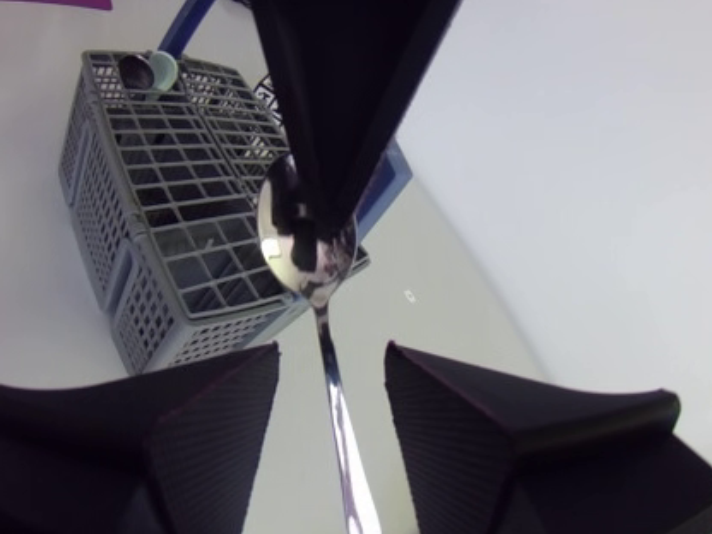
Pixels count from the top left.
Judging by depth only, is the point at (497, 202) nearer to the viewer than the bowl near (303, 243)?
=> No.
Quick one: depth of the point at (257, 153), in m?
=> 0.254 m.
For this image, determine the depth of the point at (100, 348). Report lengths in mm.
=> 222 mm.
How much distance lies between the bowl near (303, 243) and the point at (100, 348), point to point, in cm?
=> 20.1 cm.
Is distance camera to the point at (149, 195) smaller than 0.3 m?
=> Yes.
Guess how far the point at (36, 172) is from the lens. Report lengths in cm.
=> 24.4 cm.
